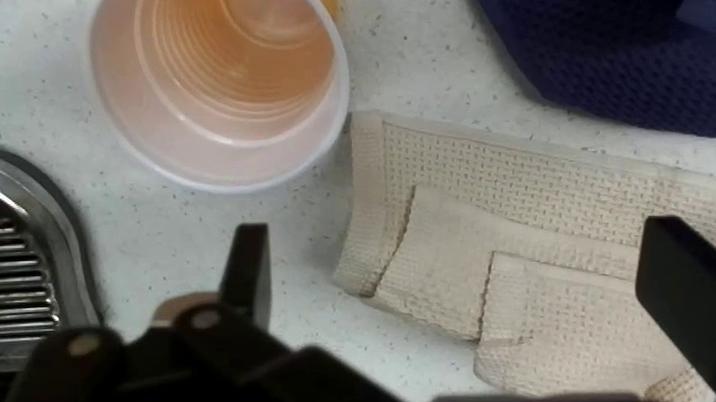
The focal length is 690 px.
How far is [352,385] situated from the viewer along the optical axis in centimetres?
9.2

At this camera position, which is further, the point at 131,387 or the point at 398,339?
the point at 398,339

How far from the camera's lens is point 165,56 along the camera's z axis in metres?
0.278

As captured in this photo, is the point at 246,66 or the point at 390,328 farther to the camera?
the point at 390,328

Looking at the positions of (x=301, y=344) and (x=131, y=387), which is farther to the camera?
(x=301, y=344)

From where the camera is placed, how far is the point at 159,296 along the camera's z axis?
44.0 cm

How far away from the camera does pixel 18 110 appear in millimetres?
384

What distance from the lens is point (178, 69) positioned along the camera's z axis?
284 millimetres

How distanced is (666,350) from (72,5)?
14.04 inches

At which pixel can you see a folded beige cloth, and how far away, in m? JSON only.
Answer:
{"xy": [528, 216], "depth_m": 0.374}

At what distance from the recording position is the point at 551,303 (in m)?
0.364

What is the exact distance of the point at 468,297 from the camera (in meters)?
0.365

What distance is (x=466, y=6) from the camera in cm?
33.1

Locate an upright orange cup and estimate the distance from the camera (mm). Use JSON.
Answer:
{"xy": [215, 66], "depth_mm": 308}

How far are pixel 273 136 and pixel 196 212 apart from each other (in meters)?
0.143

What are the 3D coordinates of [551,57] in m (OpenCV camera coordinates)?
(0.088, -0.065, 0.318)

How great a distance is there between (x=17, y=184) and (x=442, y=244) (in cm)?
23.5

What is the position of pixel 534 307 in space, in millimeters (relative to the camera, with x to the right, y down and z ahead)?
(91, 55, 364)

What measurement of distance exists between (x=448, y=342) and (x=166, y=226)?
0.615 feet
